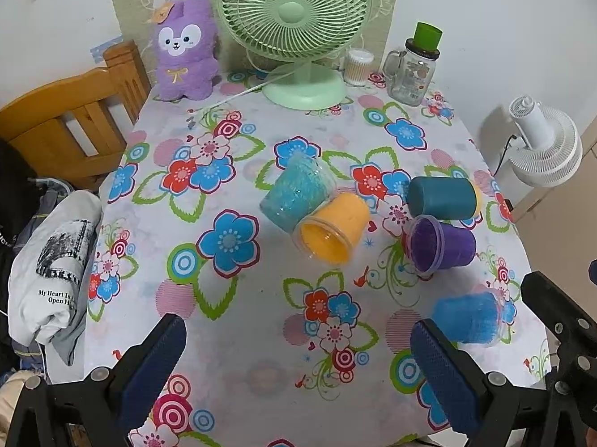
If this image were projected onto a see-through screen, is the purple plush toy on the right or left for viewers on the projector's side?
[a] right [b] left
[b]
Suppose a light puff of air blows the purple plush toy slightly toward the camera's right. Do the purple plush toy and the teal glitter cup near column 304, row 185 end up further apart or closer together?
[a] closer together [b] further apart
[a]
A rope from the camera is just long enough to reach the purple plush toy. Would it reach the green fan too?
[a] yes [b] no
[a]
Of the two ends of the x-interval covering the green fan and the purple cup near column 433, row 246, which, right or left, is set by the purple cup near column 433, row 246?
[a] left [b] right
[b]
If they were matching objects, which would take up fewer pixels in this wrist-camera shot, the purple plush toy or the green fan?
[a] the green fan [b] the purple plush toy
[b]
